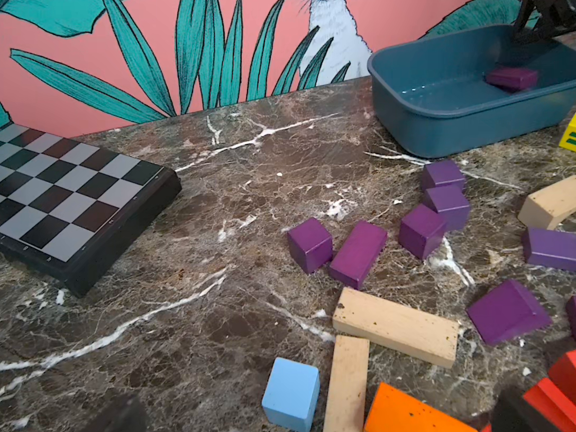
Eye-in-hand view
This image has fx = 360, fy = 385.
If someone pokes the left side of the tan block at (570, 196) from the camera's perspective, does it slide farther or closer with respect to the light blue cube at (288, 401)?
A) farther
B) closer
A
If a laser pointer's dot moved from the tan block at (570, 196) to the light blue cube at (288, 401) on a screen displaying this picture, would it travel left or right?
A) left
B) right
A
Picture a shutter sliding up over the image from the bottom. Which gets covered first: the light blue cube at (288, 401) or the tan block at (570, 196)?
A) the tan block
B) the light blue cube
B
